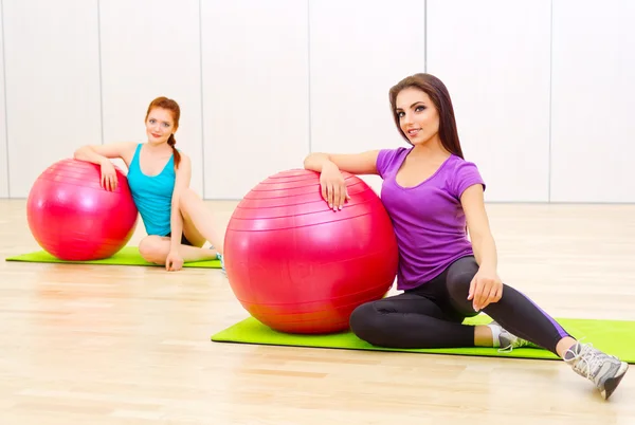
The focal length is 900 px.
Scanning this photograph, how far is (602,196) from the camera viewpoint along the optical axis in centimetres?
736

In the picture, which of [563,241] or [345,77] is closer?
[563,241]

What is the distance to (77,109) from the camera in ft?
27.5

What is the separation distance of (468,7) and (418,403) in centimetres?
576

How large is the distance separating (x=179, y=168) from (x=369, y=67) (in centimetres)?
366

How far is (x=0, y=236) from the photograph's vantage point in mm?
5719

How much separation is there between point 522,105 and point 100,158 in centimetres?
411

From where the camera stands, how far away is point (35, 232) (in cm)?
446

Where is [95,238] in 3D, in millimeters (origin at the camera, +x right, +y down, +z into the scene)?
(-1084, 127, 4406)

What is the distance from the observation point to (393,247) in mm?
2818

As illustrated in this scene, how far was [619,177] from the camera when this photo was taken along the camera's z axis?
7.30 metres

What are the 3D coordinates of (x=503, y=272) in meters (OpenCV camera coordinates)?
(0.86, 0.28, 4.20)

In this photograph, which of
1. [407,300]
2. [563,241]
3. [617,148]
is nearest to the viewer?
[407,300]

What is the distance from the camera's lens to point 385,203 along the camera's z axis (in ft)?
9.52

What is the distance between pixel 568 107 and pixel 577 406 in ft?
18.1

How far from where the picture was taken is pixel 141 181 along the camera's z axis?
4.36 meters

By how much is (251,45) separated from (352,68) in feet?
3.07

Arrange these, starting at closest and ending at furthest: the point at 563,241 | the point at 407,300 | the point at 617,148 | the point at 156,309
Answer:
the point at 407,300
the point at 156,309
the point at 563,241
the point at 617,148

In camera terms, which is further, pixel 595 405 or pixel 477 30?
pixel 477 30

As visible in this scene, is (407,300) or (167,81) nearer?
(407,300)

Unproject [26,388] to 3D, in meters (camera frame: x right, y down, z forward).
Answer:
(-0.76, 0.46, 2.35)

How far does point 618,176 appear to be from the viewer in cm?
730

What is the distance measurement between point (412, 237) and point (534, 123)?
4860 millimetres
